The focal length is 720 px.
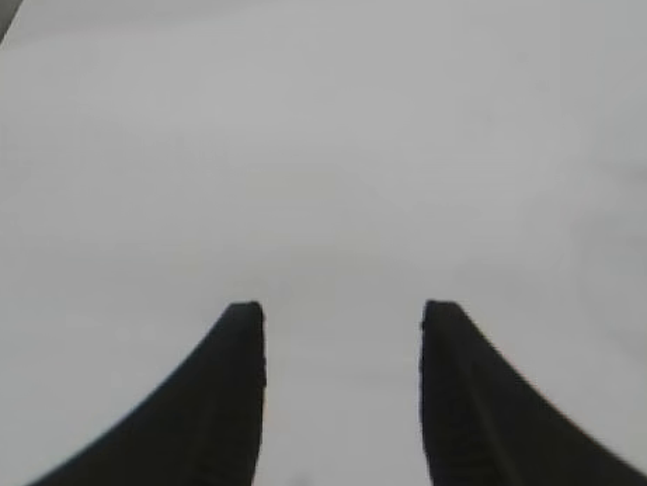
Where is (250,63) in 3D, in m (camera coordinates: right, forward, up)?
(-0.047, 0.464, 0.116)

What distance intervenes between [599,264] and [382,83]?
17.1 centimetres

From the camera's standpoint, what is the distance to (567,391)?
0.35 metres

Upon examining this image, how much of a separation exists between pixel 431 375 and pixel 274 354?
0.26 metres

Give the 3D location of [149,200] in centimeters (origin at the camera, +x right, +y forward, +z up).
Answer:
(-9.9, 41.6, 2.5)

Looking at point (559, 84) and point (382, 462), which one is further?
point (559, 84)

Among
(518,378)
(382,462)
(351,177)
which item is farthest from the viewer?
(351,177)

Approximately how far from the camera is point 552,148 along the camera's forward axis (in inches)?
16.47

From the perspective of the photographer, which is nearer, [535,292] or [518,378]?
[518,378]

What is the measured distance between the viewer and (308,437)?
13.63 inches

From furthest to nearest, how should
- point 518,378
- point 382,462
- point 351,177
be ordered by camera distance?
point 351,177 > point 382,462 > point 518,378

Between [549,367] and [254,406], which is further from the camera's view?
[549,367]

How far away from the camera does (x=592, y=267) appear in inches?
14.96

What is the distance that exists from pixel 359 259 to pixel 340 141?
0.264 feet

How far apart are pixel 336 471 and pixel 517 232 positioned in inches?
6.18

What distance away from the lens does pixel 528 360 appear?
35.7 cm

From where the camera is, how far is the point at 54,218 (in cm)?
41.2

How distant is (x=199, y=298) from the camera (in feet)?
1.26

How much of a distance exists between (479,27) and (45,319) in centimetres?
31.6

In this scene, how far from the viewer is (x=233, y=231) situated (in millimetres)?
404

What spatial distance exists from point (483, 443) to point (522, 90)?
0.39 metres

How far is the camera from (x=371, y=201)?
1.339 feet

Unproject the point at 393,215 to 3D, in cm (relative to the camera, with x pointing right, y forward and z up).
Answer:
(3.9, 40.2, 1.5)
